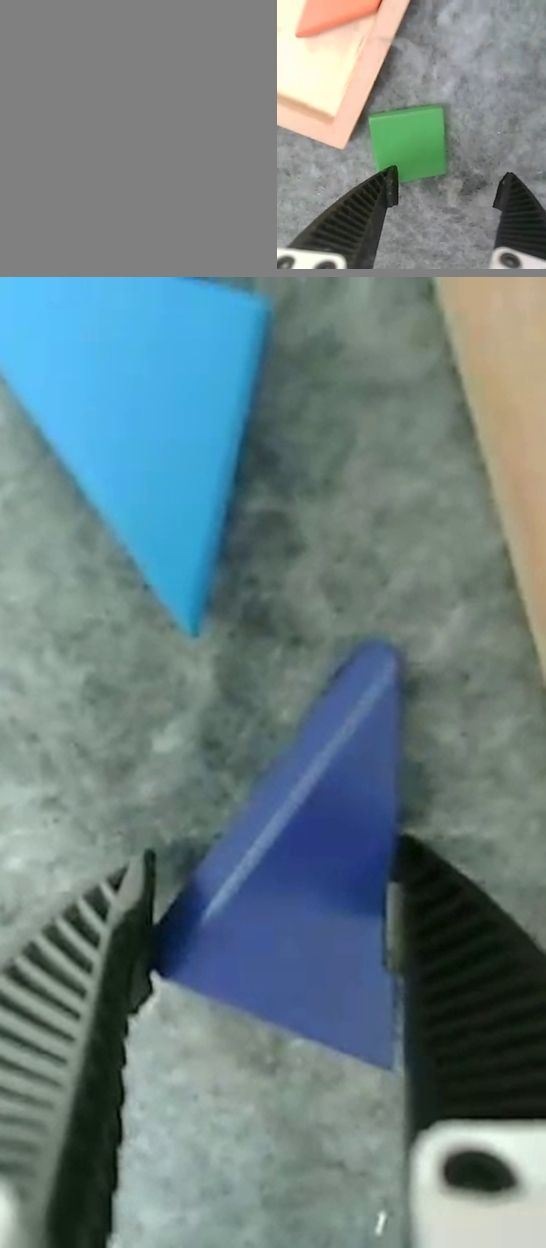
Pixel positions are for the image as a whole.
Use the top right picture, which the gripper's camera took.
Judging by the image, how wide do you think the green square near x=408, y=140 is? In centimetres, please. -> 3.6 cm
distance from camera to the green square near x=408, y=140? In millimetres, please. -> 121 mm
